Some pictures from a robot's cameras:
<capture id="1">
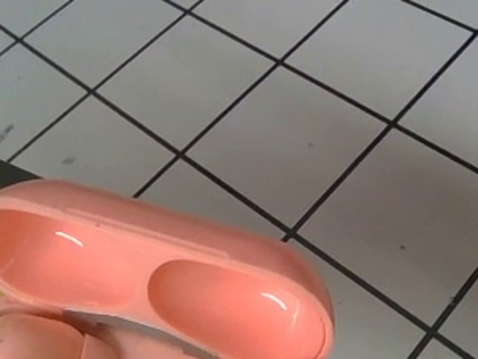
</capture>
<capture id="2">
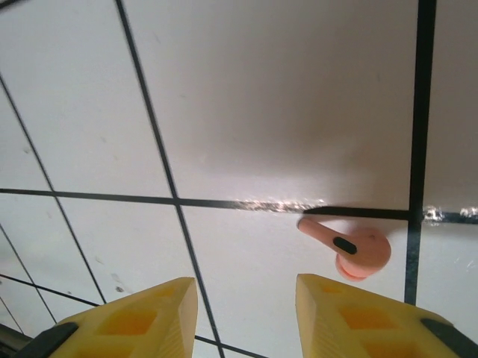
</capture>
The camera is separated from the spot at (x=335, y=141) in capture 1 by sixteen inches.
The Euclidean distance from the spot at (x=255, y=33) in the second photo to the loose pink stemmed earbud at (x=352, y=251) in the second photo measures three inches.
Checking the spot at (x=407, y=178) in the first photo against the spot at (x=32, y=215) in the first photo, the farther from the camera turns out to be the spot at (x=407, y=178) in the first photo.
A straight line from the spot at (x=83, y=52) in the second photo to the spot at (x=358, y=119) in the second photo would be five inches long.
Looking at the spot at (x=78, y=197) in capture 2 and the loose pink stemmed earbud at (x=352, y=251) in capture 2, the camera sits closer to the loose pink stemmed earbud at (x=352, y=251) in capture 2.
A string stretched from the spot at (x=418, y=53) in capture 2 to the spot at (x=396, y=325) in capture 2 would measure three inches.
